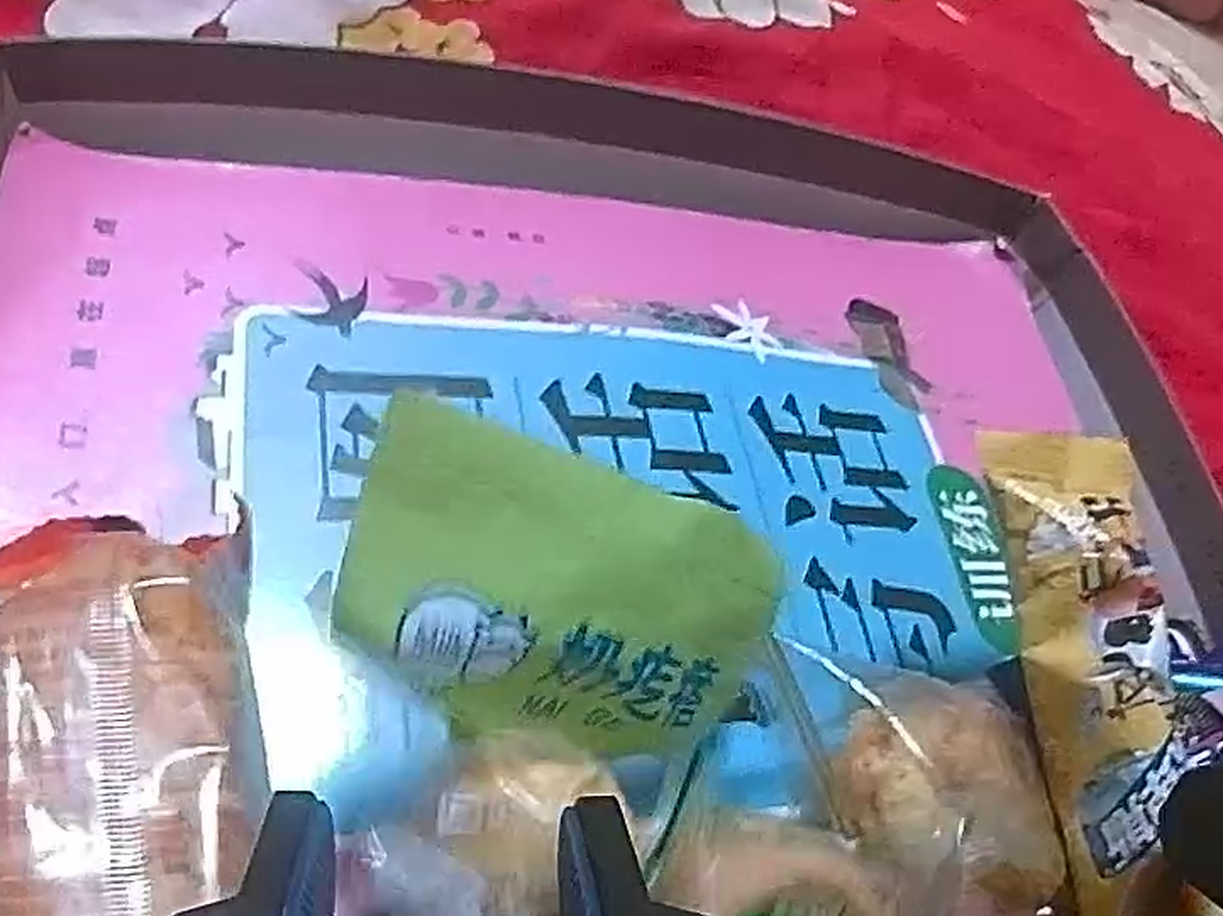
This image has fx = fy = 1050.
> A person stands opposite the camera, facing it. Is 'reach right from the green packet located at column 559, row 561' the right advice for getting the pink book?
Yes.
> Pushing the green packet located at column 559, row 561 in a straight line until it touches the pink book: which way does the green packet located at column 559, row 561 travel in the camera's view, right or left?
Left.
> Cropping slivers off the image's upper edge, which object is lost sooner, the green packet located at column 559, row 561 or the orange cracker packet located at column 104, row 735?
The green packet.
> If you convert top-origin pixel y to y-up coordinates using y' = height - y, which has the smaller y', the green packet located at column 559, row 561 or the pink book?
The green packet.
